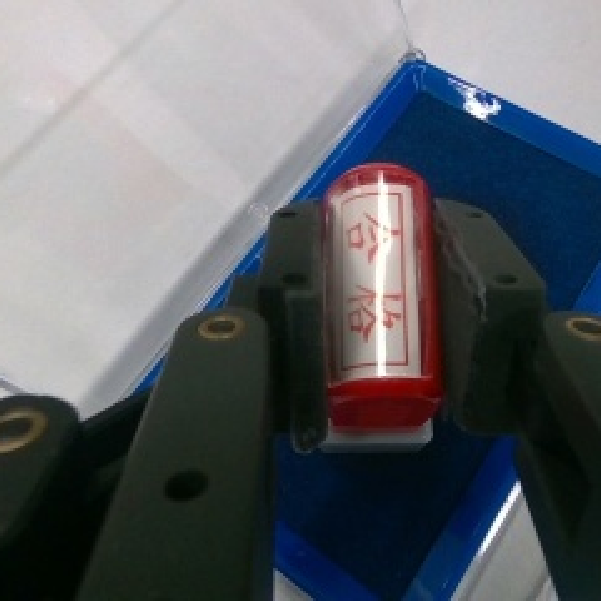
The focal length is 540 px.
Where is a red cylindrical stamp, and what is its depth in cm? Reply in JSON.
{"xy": [384, 341], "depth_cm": 9.8}
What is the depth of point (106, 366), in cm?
14.7
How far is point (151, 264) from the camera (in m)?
0.158
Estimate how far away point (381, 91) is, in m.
0.155
